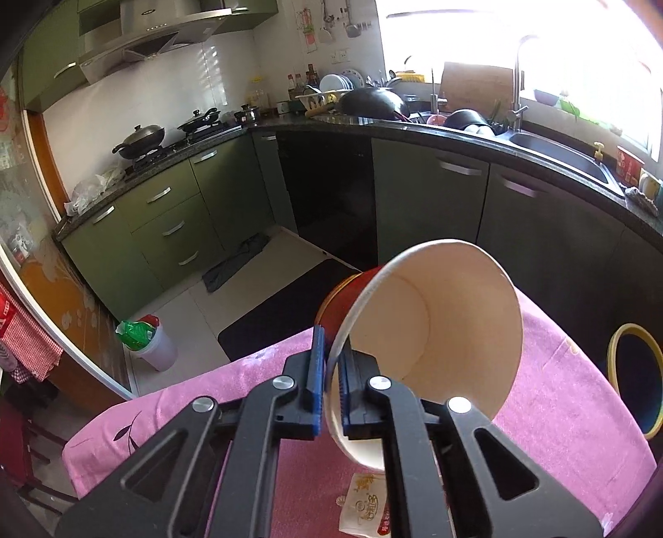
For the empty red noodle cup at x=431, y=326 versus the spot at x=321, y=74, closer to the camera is the empty red noodle cup at x=431, y=326.
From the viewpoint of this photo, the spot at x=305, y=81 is 1.3 m away.
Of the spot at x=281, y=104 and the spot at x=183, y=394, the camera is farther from the spot at x=281, y=104.
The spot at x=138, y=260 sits 1.1 m from the camera.
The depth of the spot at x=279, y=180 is 1.4 m.
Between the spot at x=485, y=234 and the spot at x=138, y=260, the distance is 1.6 m.
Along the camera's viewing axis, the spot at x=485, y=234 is 0.7 m out.
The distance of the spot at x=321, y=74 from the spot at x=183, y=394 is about 1.8 m.
